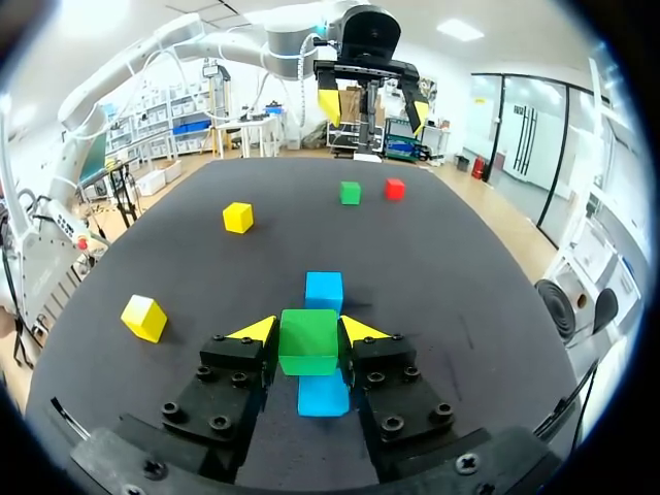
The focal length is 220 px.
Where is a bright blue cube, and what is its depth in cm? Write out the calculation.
Pixel: (324, 288)
Edge pixels: (305, 293), (342, 293)
Size in the image = 342 - 305 = 37 px
Physical size ≈ 3.0 cm
Distance = focal length · physical size / size in the image = 220 · 3.0 / 37 = 17.8 cm
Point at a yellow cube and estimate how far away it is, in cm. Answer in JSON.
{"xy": [237, 216], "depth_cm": 27.2}
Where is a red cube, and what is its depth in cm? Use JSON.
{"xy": [395, 188], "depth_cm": 37.9}
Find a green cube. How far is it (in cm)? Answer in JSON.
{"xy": [307, 330], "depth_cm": 9.9}
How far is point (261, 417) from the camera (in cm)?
10.9
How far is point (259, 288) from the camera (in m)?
0.210
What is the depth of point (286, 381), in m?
0.135
